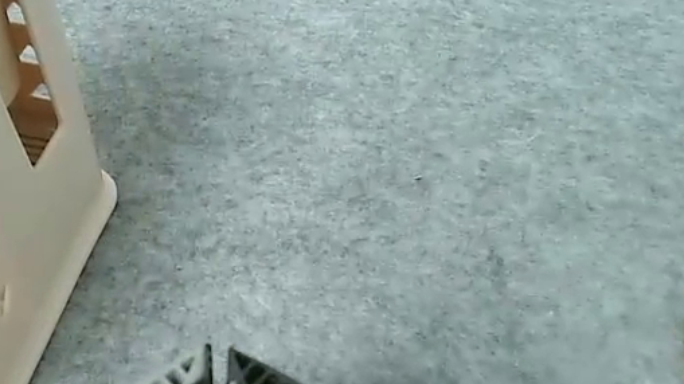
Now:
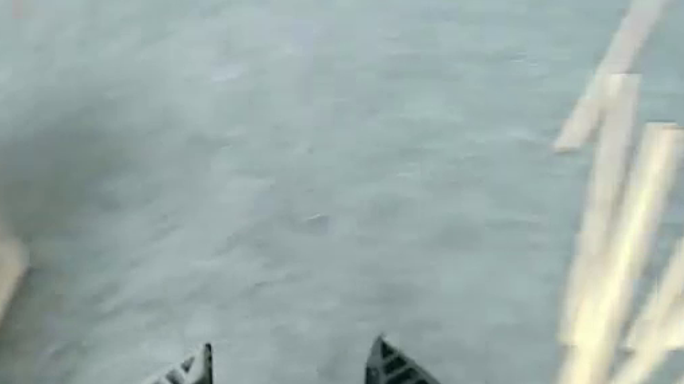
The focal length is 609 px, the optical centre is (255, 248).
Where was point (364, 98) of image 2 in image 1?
[477, 56]
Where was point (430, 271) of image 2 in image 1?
[535, 247]
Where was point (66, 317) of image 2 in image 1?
[159, 252]
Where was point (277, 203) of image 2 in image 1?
[377, 159]
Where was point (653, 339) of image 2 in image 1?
out of view
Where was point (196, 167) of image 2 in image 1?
[295, 113]
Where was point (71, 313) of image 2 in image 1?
[164, 249]
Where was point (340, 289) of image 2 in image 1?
[439, 254]
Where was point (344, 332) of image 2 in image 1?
[440, 299]
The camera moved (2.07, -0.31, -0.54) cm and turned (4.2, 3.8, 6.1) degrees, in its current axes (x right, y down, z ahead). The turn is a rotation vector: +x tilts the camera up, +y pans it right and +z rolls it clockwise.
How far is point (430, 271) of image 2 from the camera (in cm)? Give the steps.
Match in image 1: (535, 247)
Lens distortion: small
With the camera's turn undone = (535, 247) rotated by (-4.2, -3.8, -6.1) degrees = (488, 264)
Parallax in x = 488 − 430 = 58 px
Pixels from centre = 488 − 255 = 233 px
Depth = (focal length × move right − pixels from centre × move ahead) ÷ parallax = (609 × 2.07 − 233 × (-0.54)) ÷ 58 = (1260.63 − (-125.82)) ÷ 58 = 1386.45 ÷ 58 = 23.9 cm
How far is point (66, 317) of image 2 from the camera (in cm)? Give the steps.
Match in image 1: (159, 252)
Lens distortion: small
With the camera's turn undone = (159, 252) rotated by (-4.2, -3.8, -6.1) degrees = (120, 310)
Parallax in x = 120 − 66 = 54 px
Pixels from centre = 120 − 255 = -135 px
Depth = (focal length × move right − pixels from centre × move ahead) ÷ parallax = (609 × 2.07 − (-135) × (-0.54)) ÷ 54 = (1260.63 − 72.9) ÷ 54 = 1187.73 ÷ 54 = 22.0 cm
